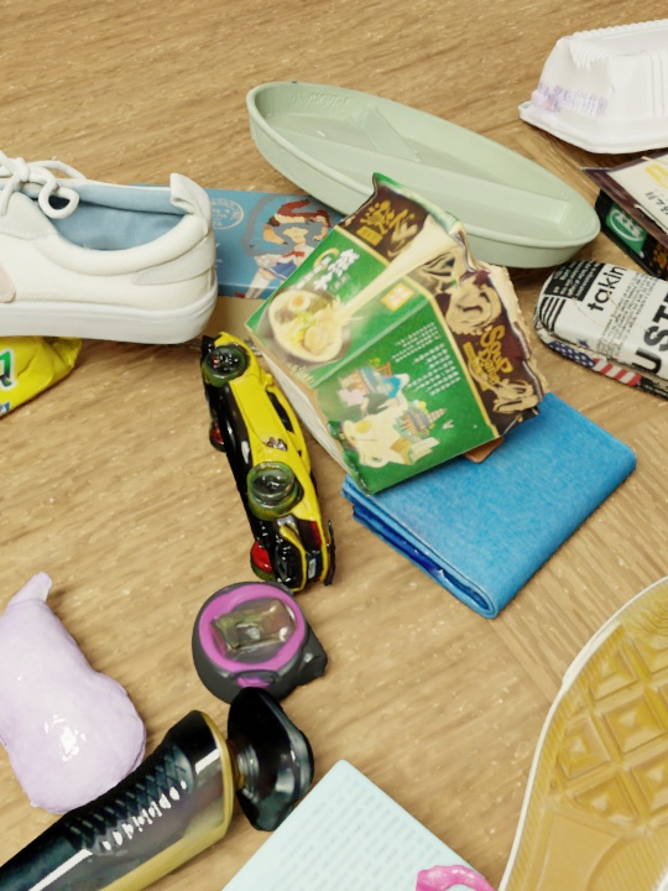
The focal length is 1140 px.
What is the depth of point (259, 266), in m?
0.648
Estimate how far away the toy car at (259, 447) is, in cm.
58.6
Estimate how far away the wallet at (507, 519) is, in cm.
60.3
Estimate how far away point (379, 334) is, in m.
0.517
